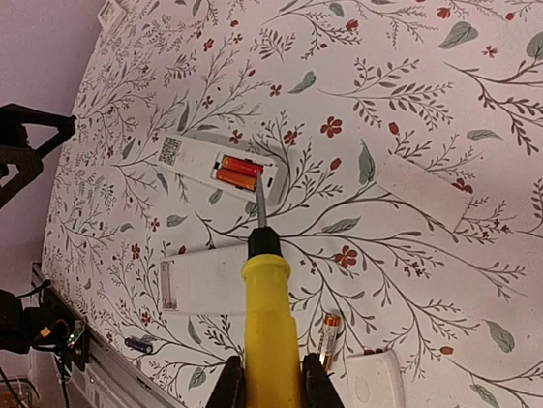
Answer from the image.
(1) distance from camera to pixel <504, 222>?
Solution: 0.164 metres
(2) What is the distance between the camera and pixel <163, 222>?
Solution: 0.332 metres
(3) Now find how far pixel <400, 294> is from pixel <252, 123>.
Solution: 0.185 metres
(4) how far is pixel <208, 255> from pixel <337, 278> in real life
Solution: 0.106 metres
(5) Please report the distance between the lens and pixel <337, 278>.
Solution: 0.220 metres
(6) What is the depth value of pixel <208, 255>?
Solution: 0.264 metres
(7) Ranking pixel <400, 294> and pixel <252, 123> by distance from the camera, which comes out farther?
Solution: pixel <252, 123>
